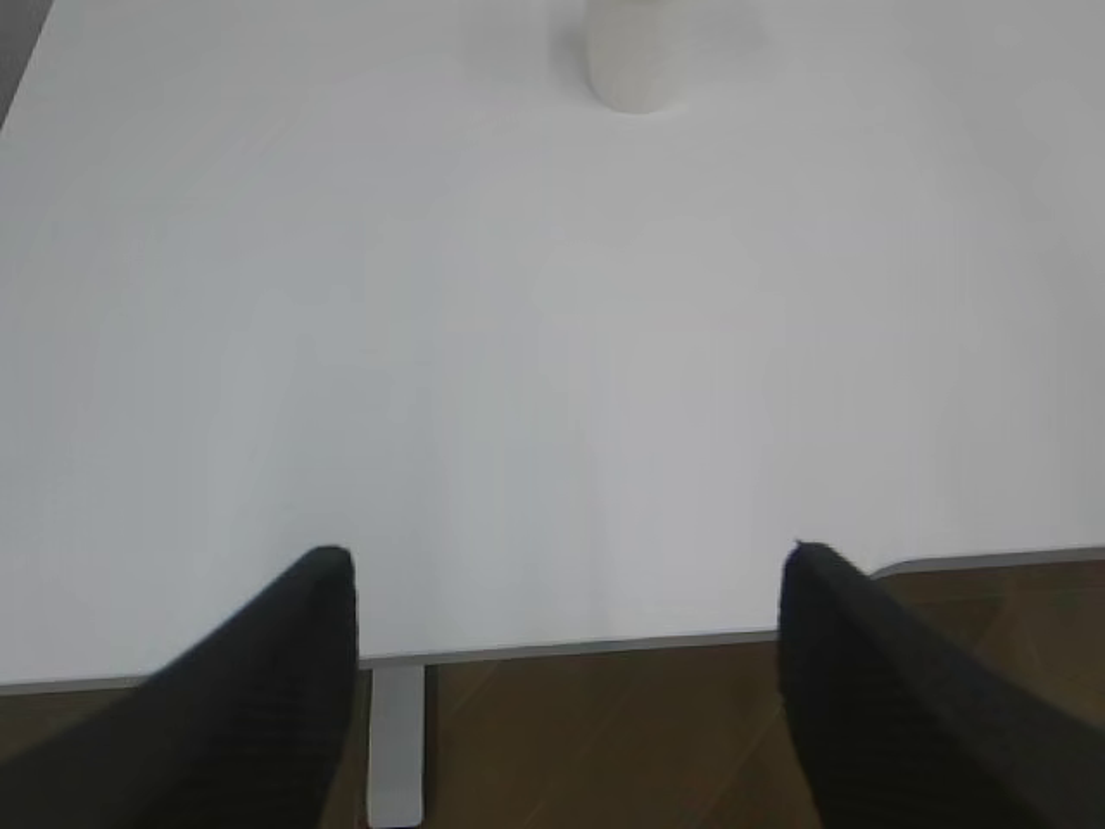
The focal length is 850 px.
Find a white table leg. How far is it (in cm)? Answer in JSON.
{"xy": [396, 746], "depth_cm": 102.5}
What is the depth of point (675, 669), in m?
1.058
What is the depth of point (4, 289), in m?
0.442
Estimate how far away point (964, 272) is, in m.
0.432
